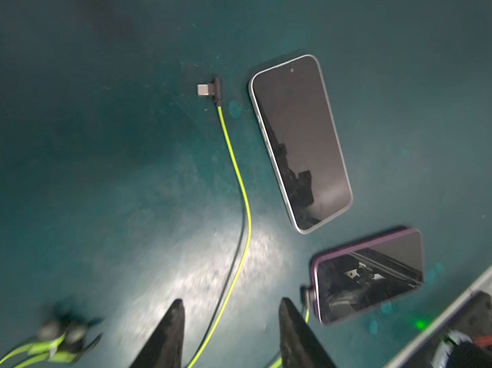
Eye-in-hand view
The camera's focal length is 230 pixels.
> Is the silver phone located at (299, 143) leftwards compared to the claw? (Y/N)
N
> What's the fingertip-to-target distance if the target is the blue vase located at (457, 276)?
I don't see any blue vase in this image.
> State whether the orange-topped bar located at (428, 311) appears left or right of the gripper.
I can't answer that: there isn't an orange-topped bar in the photo.
